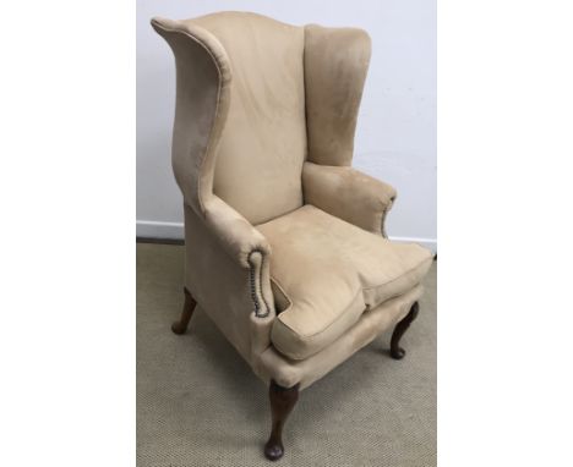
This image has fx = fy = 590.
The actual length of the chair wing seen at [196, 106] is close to 1.6 ft.
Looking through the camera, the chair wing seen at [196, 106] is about 5.0 ft away.
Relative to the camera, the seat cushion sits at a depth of 5.2 ft.
